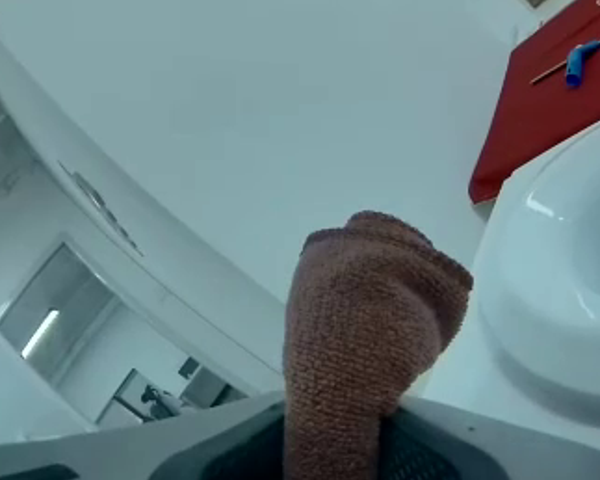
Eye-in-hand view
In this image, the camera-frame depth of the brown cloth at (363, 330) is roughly 71 mm.
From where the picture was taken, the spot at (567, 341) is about 81 mm away.
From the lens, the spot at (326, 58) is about 480 mm away.
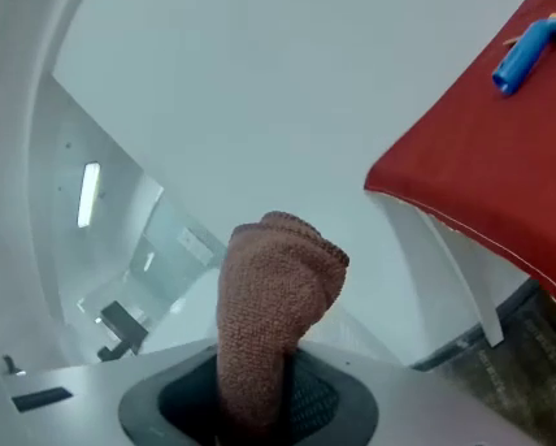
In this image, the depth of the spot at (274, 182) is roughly 463 mm.
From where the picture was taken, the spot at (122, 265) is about 3477 mm away.
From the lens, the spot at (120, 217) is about 3074 mm away.
